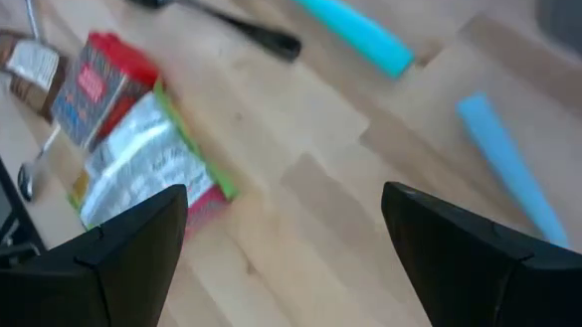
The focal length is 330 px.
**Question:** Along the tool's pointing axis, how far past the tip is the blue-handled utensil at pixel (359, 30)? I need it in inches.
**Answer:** 4.7 inches.

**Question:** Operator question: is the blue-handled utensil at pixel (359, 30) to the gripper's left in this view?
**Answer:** No.

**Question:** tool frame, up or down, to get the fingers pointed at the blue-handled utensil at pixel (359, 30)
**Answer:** Up.

